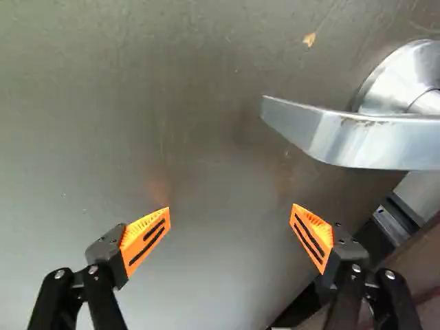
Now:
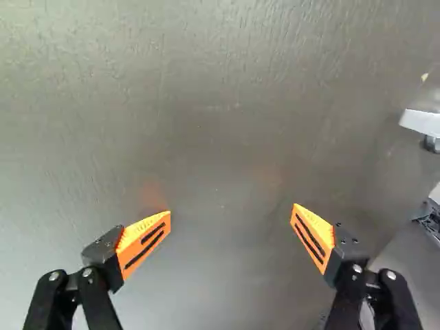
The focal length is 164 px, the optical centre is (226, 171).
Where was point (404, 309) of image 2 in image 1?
on the gripper
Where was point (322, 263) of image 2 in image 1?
on the gripper
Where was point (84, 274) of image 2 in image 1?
on the gripper
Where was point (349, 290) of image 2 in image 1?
on the gripper
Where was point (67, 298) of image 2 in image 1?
on the gripper
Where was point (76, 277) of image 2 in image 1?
on the gripper
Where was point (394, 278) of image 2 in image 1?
on the gripper
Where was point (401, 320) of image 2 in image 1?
on the gripper
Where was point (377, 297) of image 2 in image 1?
on the gripper
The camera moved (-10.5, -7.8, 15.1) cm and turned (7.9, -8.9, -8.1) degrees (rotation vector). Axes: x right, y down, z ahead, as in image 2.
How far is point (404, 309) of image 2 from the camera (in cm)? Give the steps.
In image 1: it moves with the camera, so can't triangulate
Depth ≈ 8.0 cm
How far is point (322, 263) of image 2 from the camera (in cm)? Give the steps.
In image 1: it moves with the camera, so can't triangulate
Depth ≈ 12.6 cm
